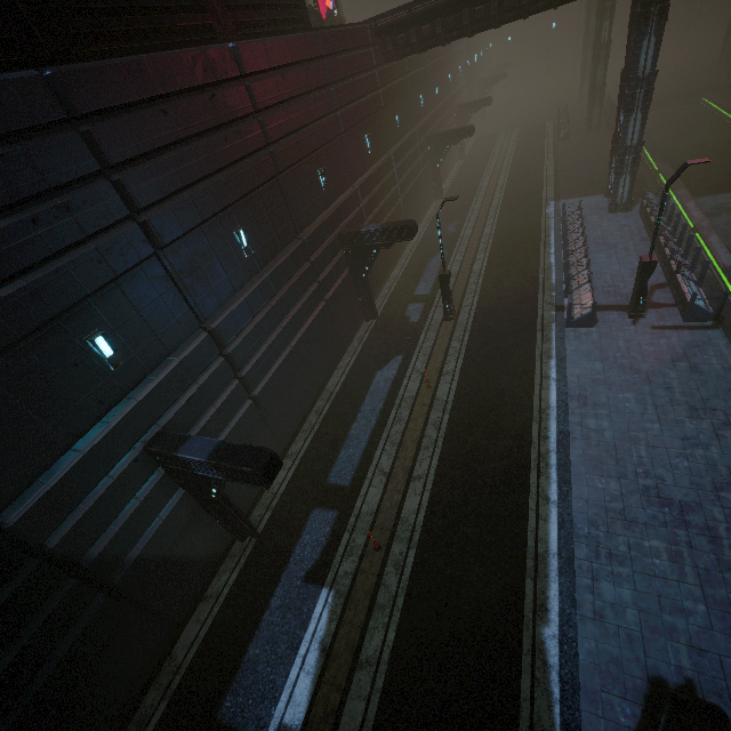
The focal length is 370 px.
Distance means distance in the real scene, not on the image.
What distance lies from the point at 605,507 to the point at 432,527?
464cm

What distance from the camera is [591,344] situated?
14.3 m

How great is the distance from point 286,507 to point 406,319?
430 inches

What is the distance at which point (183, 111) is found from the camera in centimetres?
946

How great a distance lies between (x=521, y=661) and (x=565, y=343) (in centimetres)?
1106

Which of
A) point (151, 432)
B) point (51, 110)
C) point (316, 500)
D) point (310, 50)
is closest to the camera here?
point (51, 110)

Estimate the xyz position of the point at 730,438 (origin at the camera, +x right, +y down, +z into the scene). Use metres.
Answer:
(10.27, 2.04, 10.29)

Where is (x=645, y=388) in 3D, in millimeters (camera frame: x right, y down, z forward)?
(9350, 781, 12188)

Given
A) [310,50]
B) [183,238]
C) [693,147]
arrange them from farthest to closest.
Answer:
[693,147], [310,50], [183,238]

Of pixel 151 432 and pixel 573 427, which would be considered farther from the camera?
pixel 573 427

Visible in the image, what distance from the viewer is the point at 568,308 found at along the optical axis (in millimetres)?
14789

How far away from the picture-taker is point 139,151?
848 centimetres

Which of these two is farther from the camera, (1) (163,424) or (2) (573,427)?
(2) (573,427)

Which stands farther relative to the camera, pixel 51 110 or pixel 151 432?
pixel 151 432

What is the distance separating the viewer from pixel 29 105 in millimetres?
6637

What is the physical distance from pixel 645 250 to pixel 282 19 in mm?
19049

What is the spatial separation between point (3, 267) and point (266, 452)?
5691 millimetres

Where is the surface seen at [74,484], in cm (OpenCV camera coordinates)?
(-600, 246, 755)

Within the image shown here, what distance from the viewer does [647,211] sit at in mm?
19609

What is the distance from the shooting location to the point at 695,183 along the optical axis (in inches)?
958

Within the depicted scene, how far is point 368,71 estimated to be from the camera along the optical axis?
19.6 metres

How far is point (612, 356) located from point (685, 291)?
13.5ft

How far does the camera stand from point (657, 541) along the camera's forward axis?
8883mm
